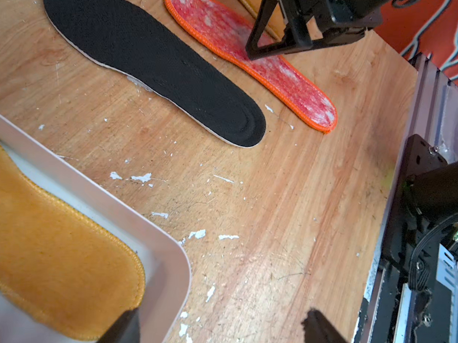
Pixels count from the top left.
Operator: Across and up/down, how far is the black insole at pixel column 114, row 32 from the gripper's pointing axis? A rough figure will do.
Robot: left 10cm, then up 10cm
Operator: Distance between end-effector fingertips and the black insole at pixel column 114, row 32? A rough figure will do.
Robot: 25cm
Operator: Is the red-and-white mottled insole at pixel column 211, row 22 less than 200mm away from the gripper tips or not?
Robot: no
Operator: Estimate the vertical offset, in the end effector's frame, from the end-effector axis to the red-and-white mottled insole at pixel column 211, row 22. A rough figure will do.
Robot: up 11cm
